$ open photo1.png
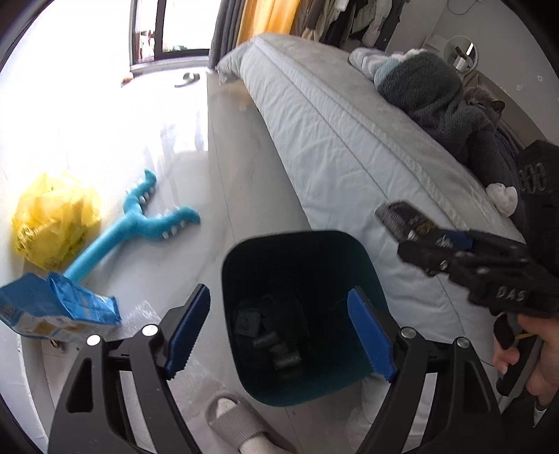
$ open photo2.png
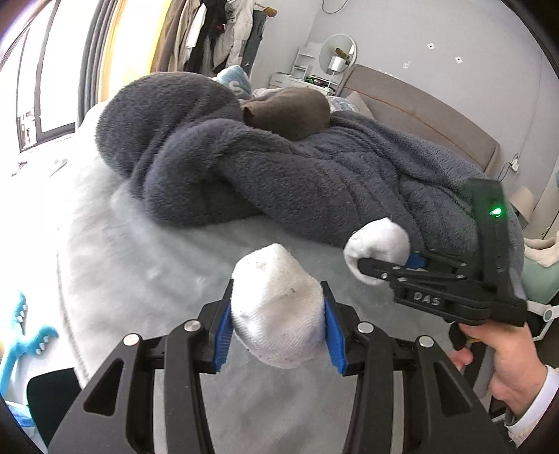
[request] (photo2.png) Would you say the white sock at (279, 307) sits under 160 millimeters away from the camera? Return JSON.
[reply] {"answer": true}
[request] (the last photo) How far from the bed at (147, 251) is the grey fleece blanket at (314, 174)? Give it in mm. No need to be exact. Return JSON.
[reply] {"answer_mm": 214}
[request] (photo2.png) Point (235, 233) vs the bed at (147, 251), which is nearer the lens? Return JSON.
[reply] {"answer": "bed at (147, 251)"}
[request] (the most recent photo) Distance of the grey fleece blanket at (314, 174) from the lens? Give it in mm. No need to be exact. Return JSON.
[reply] {"answer_mm": 259}
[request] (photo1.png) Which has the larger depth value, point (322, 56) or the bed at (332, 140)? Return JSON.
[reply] {"answer": "point (322, 56)"}
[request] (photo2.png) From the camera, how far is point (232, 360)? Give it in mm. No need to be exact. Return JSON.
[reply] {"answer_mm": 140}
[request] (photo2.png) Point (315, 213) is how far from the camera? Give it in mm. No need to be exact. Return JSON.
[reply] {"answer_mm": 251}
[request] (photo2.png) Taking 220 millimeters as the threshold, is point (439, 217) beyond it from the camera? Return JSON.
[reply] {"answer": true}
